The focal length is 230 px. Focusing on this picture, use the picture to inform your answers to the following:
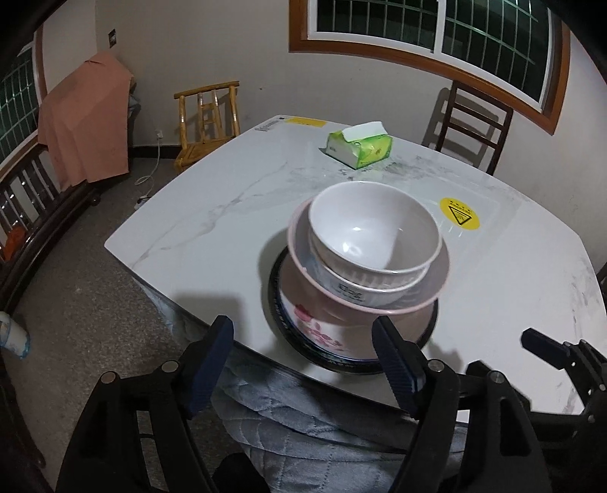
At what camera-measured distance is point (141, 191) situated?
1.444m

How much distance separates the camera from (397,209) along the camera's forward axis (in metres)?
0.220

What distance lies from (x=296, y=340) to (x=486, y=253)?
36.4 cm

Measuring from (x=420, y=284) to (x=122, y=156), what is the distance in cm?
222.0

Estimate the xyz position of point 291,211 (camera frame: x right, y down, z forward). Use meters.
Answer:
(-0.018, -0.075, 0.374)

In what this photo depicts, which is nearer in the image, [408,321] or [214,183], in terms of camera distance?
[408,321]

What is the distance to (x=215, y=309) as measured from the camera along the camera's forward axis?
10.30 inches

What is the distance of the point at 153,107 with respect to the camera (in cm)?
141.0

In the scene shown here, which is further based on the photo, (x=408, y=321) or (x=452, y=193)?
(x=452, y=193)

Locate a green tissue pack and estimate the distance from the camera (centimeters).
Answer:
(360, 146), 43.8 centimeters

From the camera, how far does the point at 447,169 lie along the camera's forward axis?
1.674ft

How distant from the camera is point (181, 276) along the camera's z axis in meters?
0.291

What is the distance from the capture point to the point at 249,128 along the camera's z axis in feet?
4.437

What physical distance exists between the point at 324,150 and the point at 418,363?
541 millimetres

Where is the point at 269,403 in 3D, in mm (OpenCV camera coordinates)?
(-42, 183, 250)

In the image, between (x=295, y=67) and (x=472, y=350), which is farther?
(x=295, y=67)

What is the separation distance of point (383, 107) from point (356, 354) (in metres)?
1.235

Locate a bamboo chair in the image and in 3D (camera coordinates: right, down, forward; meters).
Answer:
(209,118), at (-0.604, -0.907, 1.231)

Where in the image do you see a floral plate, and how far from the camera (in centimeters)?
(319,334), 21.7 centimeters

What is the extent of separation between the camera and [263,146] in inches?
21.39
